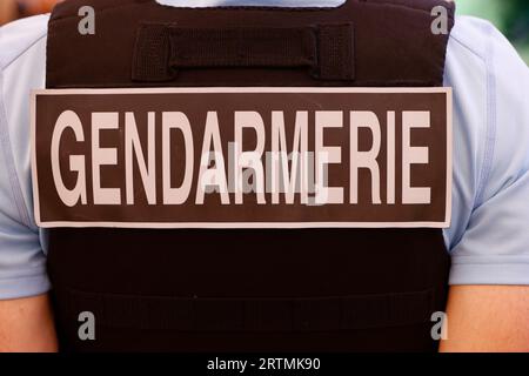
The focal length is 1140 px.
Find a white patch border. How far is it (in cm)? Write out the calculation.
Position in the image: (249, 91)
Endpoints: (31, 158), (450, 143)
Size in the image = sqrt((450 - 31)^2 + (158 - 143)^2) = 419 px
Actual size: about 31.5 cm
Distance = focal length * actual size / size in the image = 1140 * 31.5 / 419 = 85.7 cm
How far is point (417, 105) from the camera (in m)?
0.861
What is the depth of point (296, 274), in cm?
89.0
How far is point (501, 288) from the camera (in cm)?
88.0
